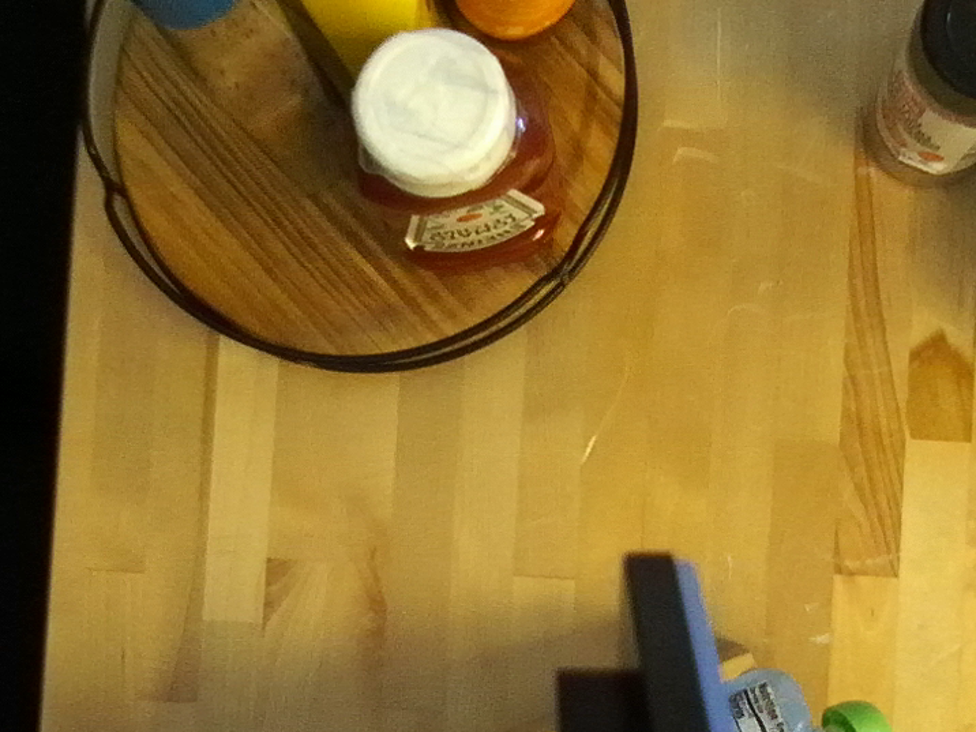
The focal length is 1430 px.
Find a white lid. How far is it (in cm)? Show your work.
Location: (432, 86)
Edge pixels: (421, 30), (448, 195)
Apparent span = sqrt((448 - 421)^2 + (195 - 30)^2) = 167 px
Actual span: about 5.4 cm
Distance from the camera = focal length * actual span / apparent span = 1430 * 5.4 / 167 = 46.2 cm
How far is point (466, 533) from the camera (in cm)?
64.5
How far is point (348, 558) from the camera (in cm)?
65.0
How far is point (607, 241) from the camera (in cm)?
64.3
